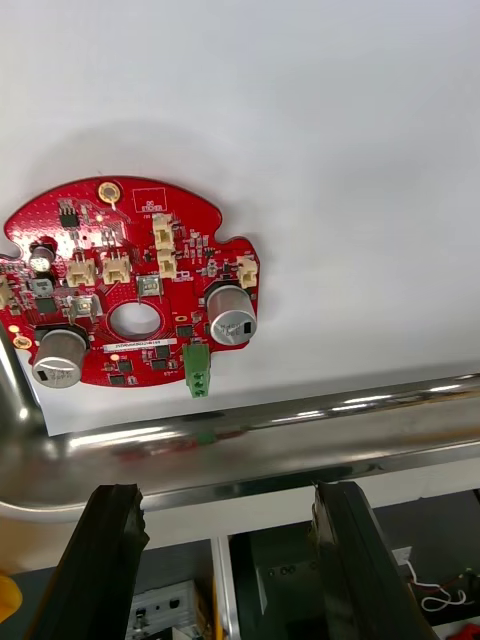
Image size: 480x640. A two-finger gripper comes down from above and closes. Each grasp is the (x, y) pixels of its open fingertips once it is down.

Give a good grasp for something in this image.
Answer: [[156, 367], [234, 361]]

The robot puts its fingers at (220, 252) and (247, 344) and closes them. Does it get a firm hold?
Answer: Yes

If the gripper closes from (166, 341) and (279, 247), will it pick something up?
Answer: Yes

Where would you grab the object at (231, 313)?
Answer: [[199, 269], [266, 327]]

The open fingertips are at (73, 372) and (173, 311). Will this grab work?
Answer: No

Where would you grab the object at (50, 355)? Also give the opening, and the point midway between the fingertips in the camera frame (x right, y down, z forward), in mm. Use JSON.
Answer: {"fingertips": [[17, 378], [112, 316]], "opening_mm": 48, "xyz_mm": [-61, 14, 142]}

